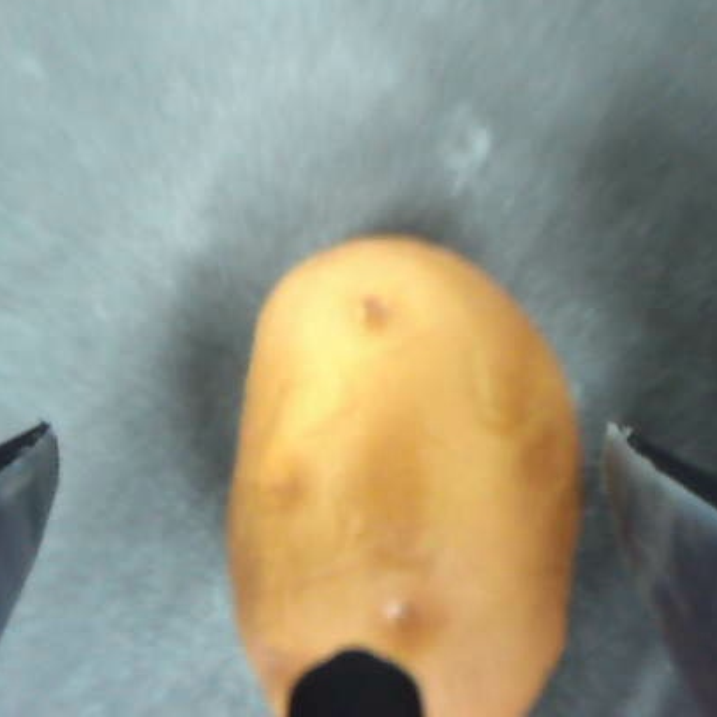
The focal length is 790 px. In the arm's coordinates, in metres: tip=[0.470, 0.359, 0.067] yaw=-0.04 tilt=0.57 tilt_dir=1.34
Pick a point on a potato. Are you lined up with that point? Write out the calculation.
Potato: pixel (402, 462)
Where the gripper would land: (344, 444)
Offset right in the picture ≈ 0.007 m
Offset up in the picture ≈ -0.002 m
Picture right, in the arm's axes = (cos(yaw), sin(yaw)) = (cos(-0.04), sin(-0.04)) = (0.999, -0.040)
Picture up, in the arm's axes = (-sin(yaw), cos(yaw)) = (0.040, 0.999)
Move = offset right × picture right + offset up × picture up = 0.007 × (0.999, -0.040) + (-0.002) × (0.040, 0.999) = (0.007, -0.002) m
Target = tip + move = (0.470, 0.359) + (0.007, -0.002) = (0.477, 0.357) m
Distance to move = √(0.007² + (-0.002)²) = 0.007 m
Lined up (within 0.02 m)? 0.007 < 0.02, so yes
